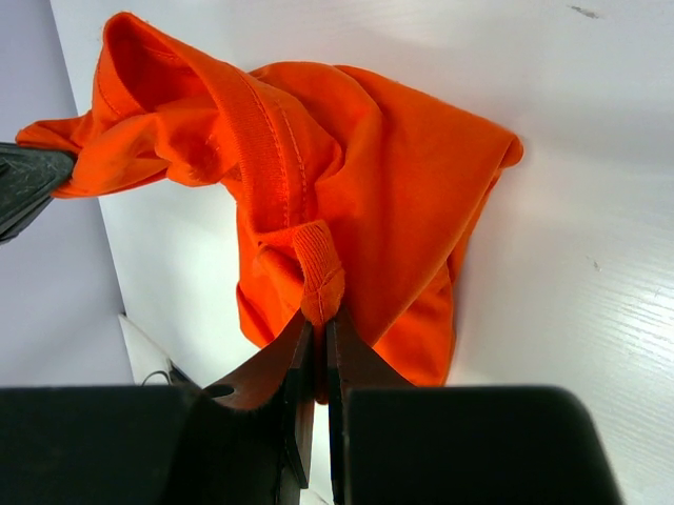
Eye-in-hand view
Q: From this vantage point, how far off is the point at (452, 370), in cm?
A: Around 26.9 cm
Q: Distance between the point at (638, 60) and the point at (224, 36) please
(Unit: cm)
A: Around 27.7 cm
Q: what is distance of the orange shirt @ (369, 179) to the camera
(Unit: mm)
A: Around 175 mm
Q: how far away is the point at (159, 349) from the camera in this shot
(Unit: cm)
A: Around 67.1 cm
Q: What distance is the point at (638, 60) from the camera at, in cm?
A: Around 15.8 cm
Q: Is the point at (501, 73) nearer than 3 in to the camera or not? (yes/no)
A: No
